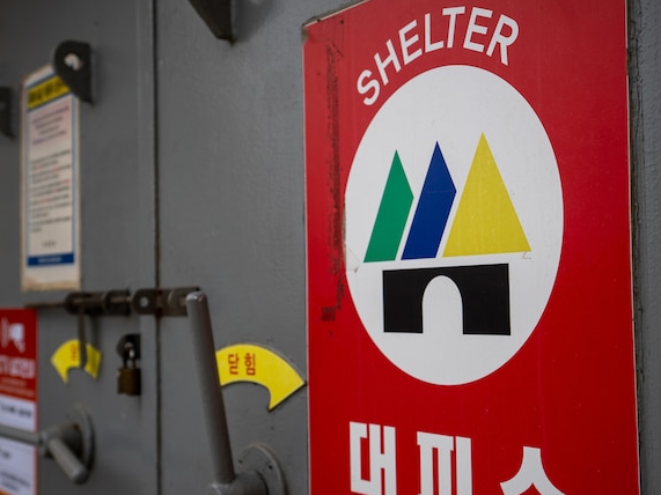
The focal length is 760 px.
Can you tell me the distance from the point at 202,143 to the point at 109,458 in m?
0.52

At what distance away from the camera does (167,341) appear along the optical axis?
101 centimetres

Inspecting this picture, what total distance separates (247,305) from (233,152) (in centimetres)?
18

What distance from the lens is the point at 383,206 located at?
717mm

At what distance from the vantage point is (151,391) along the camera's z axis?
1.03m

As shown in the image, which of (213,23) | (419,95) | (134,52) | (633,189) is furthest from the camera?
(134,52)

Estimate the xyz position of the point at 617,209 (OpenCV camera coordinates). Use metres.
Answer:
(0.21, -0.03, 0.54)

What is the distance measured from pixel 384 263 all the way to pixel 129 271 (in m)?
0.54

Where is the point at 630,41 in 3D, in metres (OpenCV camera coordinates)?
(0.22, -0.15, 0.54)

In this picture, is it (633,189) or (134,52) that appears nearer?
(633,189)

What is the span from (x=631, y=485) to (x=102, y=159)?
920 millimetres

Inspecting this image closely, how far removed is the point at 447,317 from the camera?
66cm

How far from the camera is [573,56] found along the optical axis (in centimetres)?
58

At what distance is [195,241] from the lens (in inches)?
38.1

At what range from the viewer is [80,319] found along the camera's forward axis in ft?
3.96

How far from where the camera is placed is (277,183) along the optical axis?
2.78ft

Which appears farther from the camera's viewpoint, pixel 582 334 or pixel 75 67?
pixel 75 67

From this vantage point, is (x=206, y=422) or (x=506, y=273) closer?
(x=506, y=273)

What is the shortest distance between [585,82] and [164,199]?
0.62 meters

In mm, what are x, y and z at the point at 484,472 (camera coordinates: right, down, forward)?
(130, 190, 629)

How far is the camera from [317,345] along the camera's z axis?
30.7 inches

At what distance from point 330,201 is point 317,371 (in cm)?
18

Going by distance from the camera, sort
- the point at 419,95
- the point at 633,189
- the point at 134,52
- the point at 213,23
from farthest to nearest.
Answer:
the point at 134,52 > the point at 213,23 > the point at 419,95 > the point at 633,189
